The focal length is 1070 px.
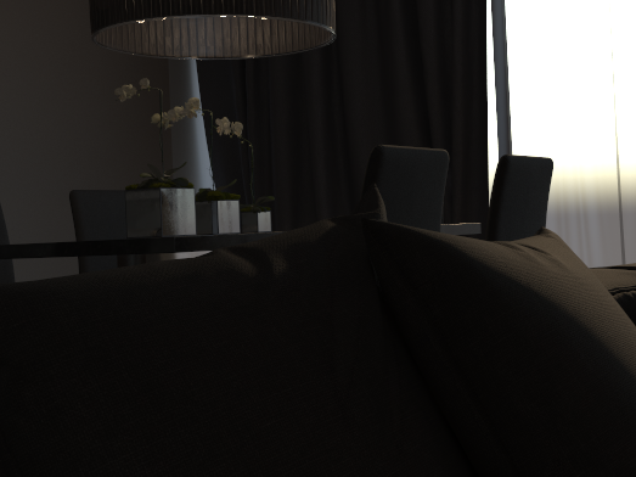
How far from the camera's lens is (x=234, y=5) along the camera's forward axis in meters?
3.24

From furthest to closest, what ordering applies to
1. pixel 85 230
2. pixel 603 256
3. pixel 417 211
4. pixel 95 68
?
pixel 95 68, pixel 603 256, pixel 85 230, pixel 417 211

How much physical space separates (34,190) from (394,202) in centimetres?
339

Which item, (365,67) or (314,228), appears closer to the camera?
(314,228)

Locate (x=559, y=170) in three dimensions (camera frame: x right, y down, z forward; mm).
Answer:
(1331, -372, 5790)

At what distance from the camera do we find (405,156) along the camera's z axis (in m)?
2.72

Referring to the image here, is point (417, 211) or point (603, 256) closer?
point (417, 211)

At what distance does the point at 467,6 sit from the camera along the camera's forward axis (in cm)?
586

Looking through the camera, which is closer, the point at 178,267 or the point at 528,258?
the point at 178,267

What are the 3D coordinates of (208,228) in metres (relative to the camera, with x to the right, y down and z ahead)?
(-0.35, -0.04, 3.54)

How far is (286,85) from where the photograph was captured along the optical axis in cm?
641

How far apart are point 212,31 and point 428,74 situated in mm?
2632

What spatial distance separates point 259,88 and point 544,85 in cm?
177

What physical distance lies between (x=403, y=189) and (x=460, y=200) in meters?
3.21

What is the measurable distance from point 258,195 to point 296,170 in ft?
0.95

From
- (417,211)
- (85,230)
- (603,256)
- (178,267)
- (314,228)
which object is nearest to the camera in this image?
(178,267)

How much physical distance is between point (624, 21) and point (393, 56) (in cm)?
131

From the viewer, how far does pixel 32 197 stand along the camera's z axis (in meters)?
5.67

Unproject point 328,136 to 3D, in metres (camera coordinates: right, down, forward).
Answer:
(0.07, -0.60, 6.30)

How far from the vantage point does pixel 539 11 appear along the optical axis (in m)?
5.81

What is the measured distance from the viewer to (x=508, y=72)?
594 centimetres

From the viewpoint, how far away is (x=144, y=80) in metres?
3.43

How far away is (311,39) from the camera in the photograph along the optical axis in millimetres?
3707
